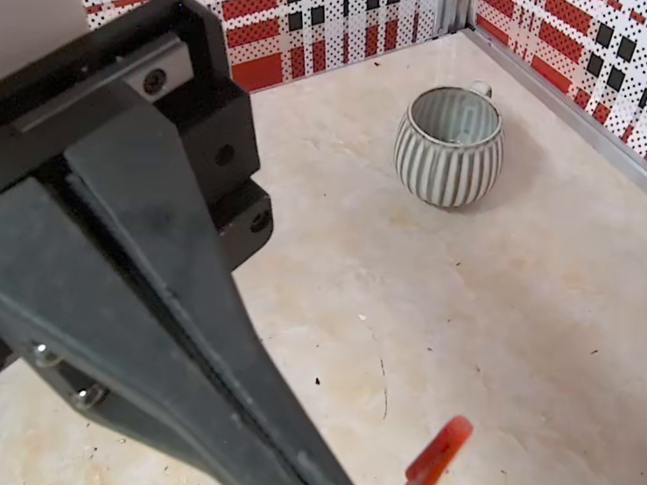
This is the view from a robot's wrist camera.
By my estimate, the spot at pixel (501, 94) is sixty-nine centimetres from the camera.
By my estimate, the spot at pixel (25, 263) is ten centimetres from the camera.
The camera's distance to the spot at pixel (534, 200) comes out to fifty-seven centimetres.
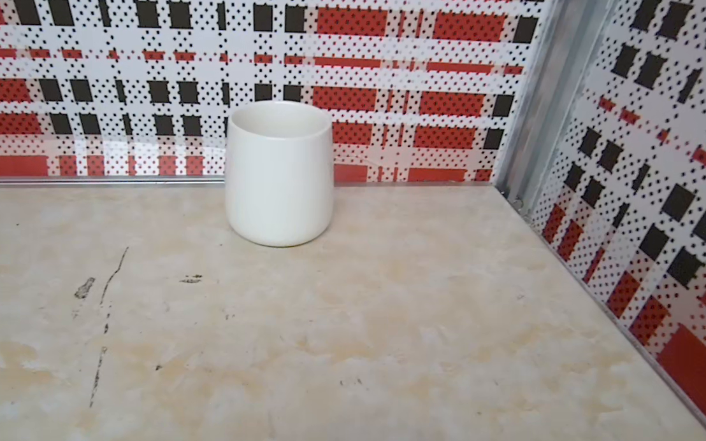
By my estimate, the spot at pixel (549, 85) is forty-nine centimetres from the camera.
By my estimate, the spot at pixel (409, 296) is thirty-three centimetres from the camera.
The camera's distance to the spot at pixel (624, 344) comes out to thirty-two centimetres.
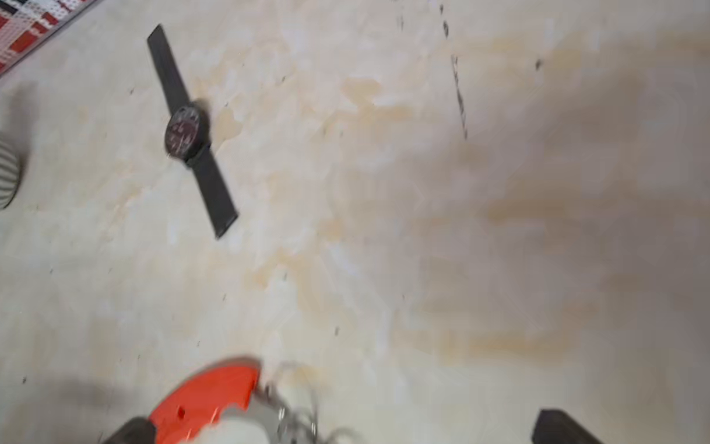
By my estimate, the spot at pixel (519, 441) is fifteen centimetres from the camera.
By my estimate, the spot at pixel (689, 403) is thirteen centimetres from the camera.
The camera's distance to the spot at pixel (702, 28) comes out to fifteen centimetres.
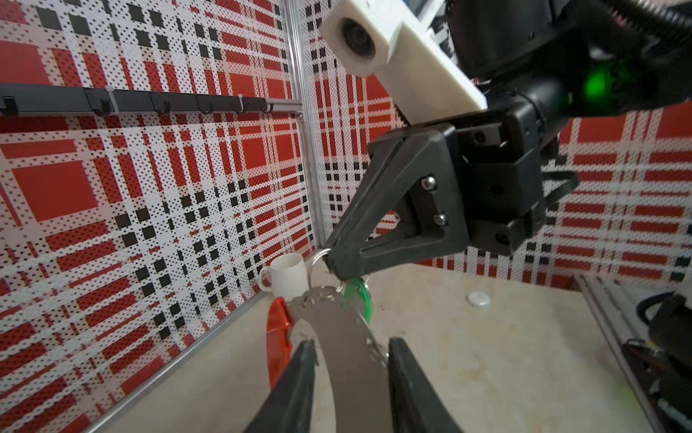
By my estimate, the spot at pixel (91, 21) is thirty-six centimetres from the camera.
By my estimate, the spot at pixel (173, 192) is forty-nine centimetres from the camera.
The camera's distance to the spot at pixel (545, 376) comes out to thirty-eight centimetres.
